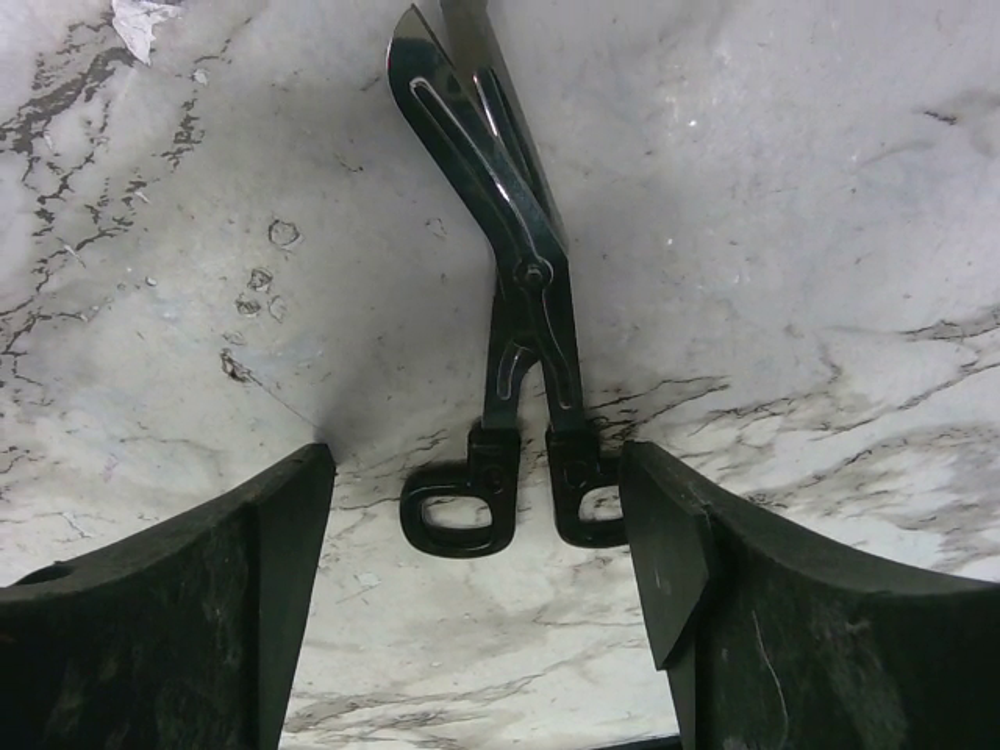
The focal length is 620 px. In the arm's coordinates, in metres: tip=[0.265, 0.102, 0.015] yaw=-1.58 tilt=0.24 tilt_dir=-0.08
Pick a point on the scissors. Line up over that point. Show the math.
Scissors: pixel (457, 100)
Spot straight below the gripper: (474, 452)
Error right in the picture ≈ -0.001 m
Error up in the picture ≈ 0.080 m
Picture right, in the arm's axes = (cos(yaw), sin(yaw)) = (cos(-1.58), sin(-1.58)) = (-0.009, -1.000)
Picture up, in the arm's axes = (-sin(yaw), cos(yaw)) = (1.000, -0.009)
Move = error right × picture right + error up × picture up = -0.001 × (-0.009, -1.000) + 0.080 × (1.000, -0.009) = (0.080, 0.000) m
Target = tip + move = (0.265, 0.102) + (0.080, 0.000) = (0.345, 0.102) m
Length of the move = √(0.080² + 0.000²) = 0.080 m
Already lined up (within 0.02 m)? 0.080 ≥ 0.02, so no
